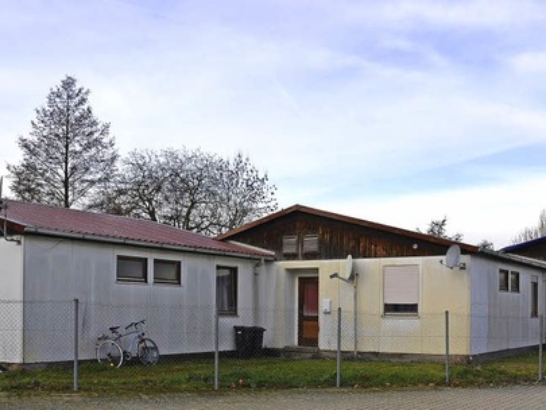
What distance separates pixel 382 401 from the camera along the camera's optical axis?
13.5m

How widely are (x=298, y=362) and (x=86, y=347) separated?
5.17 meters

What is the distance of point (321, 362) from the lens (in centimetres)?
2091

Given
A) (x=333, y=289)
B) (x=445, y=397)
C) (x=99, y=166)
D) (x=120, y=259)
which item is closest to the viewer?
(x=445, y=397)

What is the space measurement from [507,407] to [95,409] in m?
5.87

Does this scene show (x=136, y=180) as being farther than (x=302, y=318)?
Yes

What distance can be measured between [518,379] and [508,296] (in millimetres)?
7351

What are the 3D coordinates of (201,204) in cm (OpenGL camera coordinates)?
(-365, 3, -4546)

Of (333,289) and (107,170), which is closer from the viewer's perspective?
(333,289)

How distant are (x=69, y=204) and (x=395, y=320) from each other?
72.4 feet

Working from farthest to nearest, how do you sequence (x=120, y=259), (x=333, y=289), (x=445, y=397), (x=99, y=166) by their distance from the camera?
(x=99, y=166) → (x=333, y=289) → (x=120, y=259) → (x=445, y=397)

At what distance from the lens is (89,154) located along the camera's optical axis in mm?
40094

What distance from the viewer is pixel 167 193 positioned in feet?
149

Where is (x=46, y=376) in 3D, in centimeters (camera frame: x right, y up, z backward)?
(-401, -305, -1576)

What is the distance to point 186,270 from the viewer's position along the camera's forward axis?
20.9 meters

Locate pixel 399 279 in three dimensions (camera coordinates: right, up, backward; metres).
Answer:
(3.08, -1.82, -21.67)

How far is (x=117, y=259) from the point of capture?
1917cm

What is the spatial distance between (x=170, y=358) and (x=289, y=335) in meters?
4.31

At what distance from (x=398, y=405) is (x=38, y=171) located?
2924 centimetres

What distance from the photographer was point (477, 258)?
2128 cm

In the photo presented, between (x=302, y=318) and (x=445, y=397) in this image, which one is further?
(x=302, y=318)

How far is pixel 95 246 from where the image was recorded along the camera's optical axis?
18.5m

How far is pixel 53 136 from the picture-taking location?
39.7 metres
